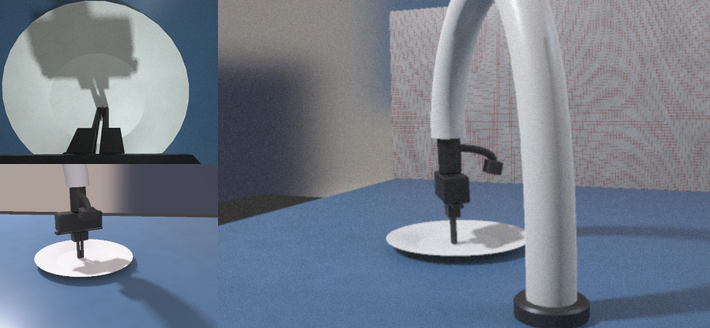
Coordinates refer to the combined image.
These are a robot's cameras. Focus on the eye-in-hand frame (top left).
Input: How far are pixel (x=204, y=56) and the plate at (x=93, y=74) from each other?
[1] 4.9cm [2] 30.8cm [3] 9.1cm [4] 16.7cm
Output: 4
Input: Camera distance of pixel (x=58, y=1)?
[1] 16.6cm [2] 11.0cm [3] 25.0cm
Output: 2
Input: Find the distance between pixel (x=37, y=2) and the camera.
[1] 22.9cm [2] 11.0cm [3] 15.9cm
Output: 2
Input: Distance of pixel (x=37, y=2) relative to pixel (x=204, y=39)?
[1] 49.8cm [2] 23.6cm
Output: 2
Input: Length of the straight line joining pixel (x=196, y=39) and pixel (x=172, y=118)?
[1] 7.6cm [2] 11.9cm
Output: 2
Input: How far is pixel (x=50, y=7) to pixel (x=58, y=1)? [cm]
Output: 1.4cm
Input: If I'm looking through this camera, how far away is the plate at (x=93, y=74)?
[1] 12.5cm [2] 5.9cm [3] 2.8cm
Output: 1
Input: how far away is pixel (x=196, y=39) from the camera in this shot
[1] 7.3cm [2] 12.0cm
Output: 2
